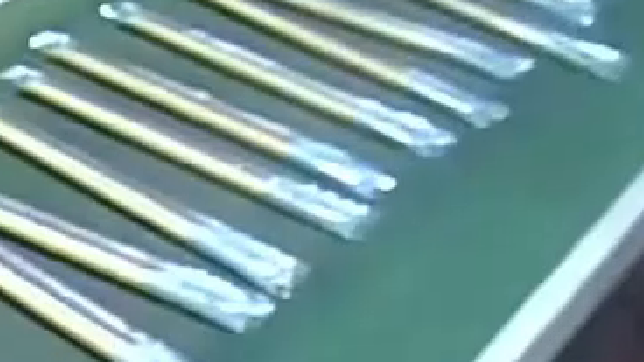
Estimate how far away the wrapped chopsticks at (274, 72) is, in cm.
75.2
